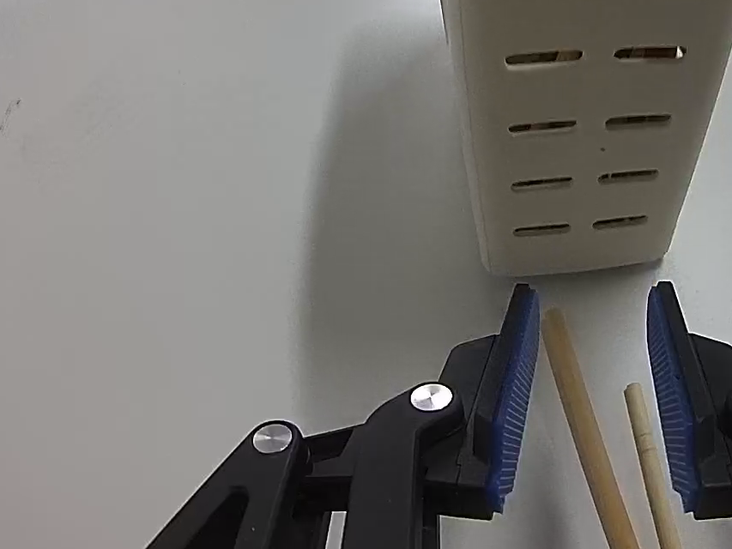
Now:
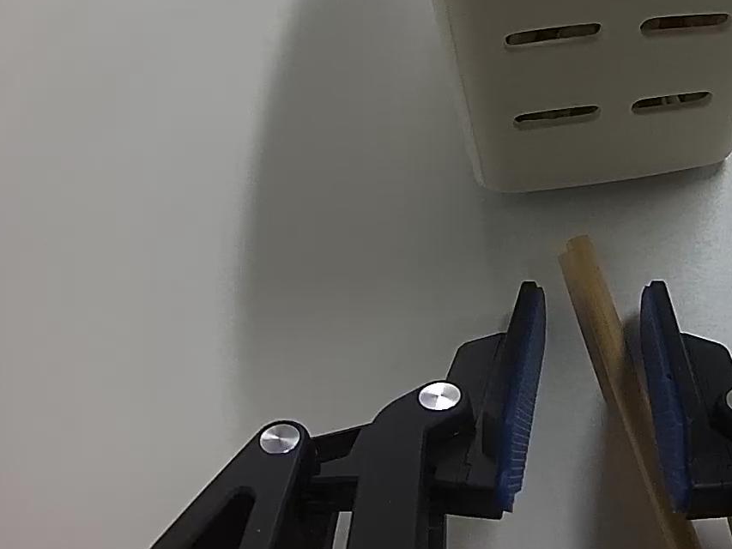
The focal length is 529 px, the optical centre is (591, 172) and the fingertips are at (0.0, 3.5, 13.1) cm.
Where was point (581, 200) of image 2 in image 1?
[560, 282]
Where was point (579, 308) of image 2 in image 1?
[553, 365]
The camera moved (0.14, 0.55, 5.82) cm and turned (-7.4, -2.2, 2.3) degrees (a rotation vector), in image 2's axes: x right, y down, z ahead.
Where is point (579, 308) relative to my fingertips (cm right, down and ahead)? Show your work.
Same point in image 1: (553, 365)
Lens distortion: too large to triangulate
Depth: about 11.9 cm
Right of the camera = (x - centre x) * depth / focal length = (579 - 591) * 11.9 / 529 = -0.3 cm
Down from the camera = (y - centre y) * depth / focal length = (308 - 172) * 11.9 / 529 = 3.1 cm
From the fingertips = (right, down, depth) - fingertips = (-0.3, 3.1, 11.9) - (0.0, 3.5, 13.1) = (-0.3, -0.4, -1.2) cm
Would closing now pinch that exact spot? yes
